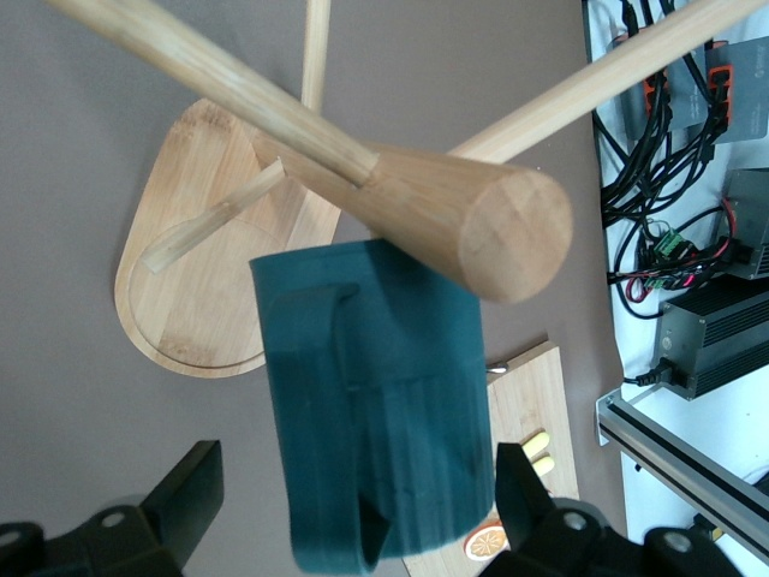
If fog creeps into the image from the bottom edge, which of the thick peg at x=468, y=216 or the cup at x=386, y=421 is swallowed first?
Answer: the cup
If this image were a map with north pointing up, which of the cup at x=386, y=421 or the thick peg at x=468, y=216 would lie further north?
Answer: the thick peg
